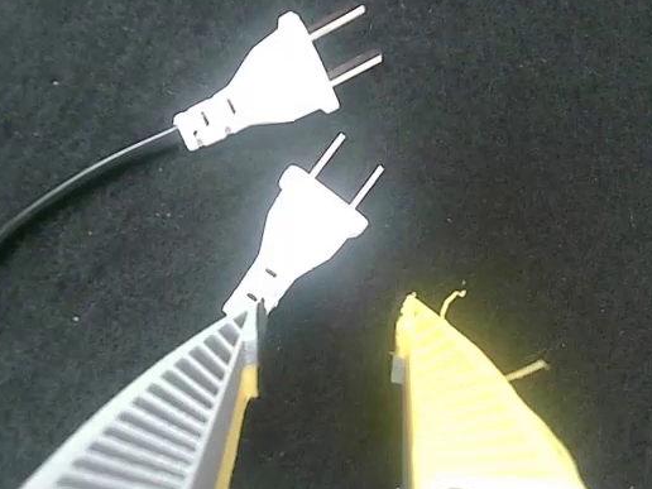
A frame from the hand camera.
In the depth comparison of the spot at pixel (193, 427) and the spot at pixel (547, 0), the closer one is the spot at pixel (193, 427).
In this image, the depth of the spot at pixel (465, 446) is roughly 0.087 meters.
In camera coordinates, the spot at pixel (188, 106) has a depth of 0.146 meters.
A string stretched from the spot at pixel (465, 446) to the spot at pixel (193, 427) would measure 0.042 meters.
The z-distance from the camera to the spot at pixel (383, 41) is 0.163 meters.
